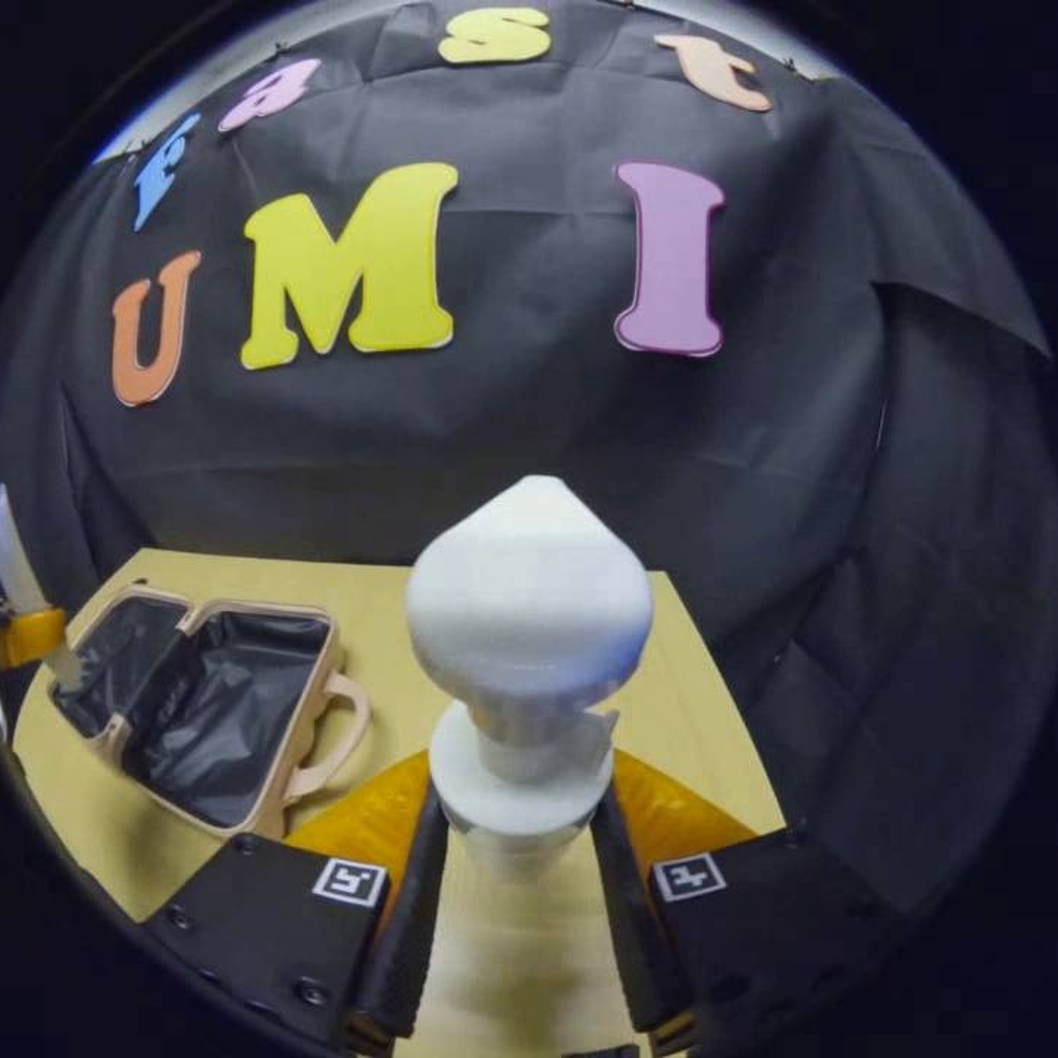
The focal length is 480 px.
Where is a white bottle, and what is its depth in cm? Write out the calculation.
Pixel: (531, 589)
Endpoints: (445, 690), (637, 661)
Size in the image = sqrt((637 - 445)^2 + (690 - 661)^2) = 194 px
Physical size ≈ 2.8 cm
Distance = focal length * physical size / size in the image = 480 * 2.8 / 194 = 6.9 cm
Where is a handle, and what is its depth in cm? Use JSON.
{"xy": [309, 781], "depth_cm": 36.4}
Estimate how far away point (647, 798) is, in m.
0.102
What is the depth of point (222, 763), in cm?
37.2
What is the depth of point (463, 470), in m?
0.698
